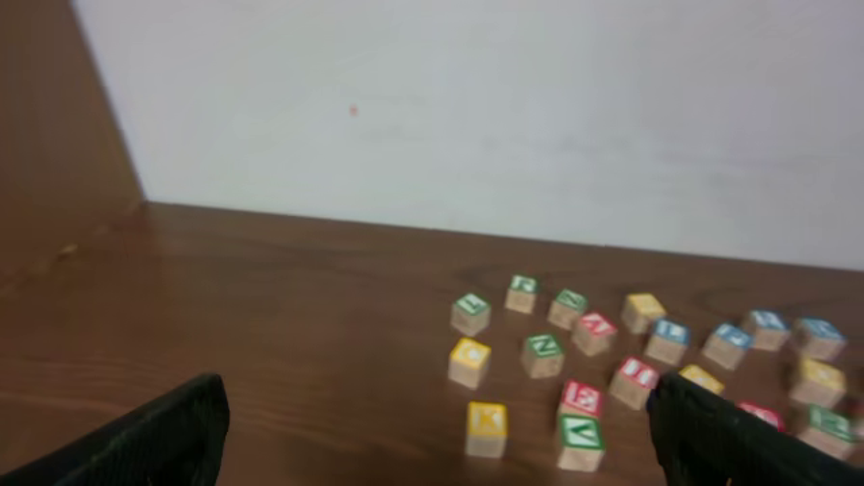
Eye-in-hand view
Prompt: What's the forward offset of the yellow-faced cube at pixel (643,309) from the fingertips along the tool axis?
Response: 0.325 m.

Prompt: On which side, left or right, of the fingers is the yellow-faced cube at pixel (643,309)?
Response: Right.

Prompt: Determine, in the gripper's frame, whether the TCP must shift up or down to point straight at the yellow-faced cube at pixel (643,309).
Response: Down.

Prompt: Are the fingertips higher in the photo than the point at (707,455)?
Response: Yes.

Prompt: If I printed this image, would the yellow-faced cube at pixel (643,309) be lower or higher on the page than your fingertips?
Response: Higher.

